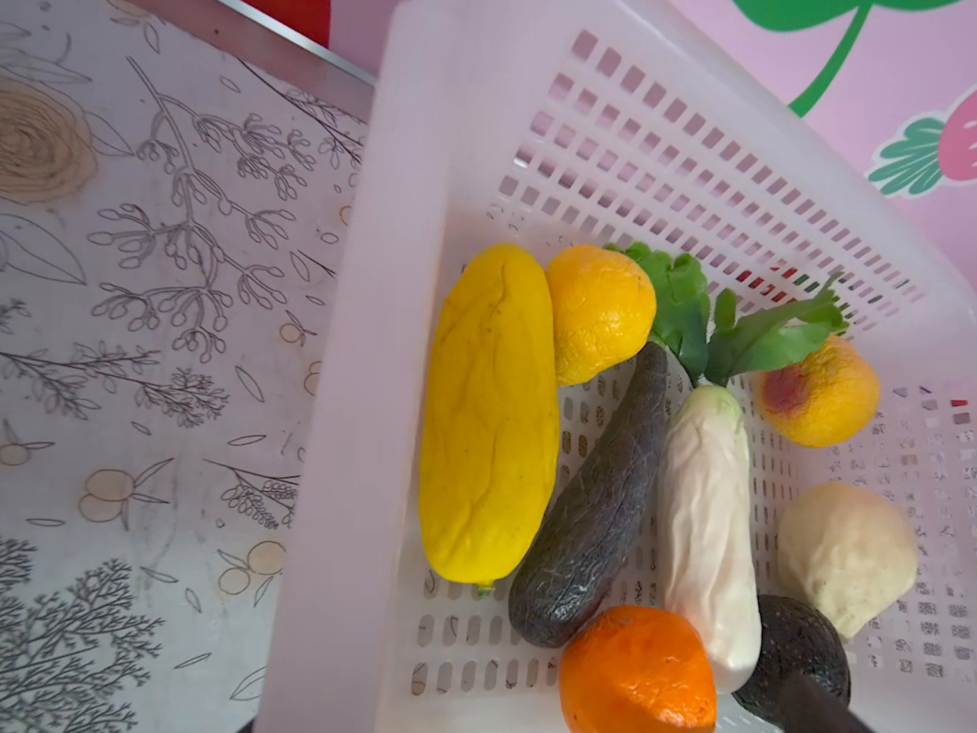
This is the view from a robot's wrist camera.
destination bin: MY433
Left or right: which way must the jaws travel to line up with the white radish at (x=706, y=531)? right
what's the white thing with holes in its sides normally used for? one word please storage
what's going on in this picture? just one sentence a white plastic basket holds a mix of fruit and vegetables, which may be fake, next to a surface printed with plant drawings.
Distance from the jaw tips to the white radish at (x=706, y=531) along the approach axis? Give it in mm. 97 mm
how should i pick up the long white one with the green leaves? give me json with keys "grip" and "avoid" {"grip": "around the middle of the white body", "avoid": "pulling on the leaves"}
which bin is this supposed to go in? bin MY433
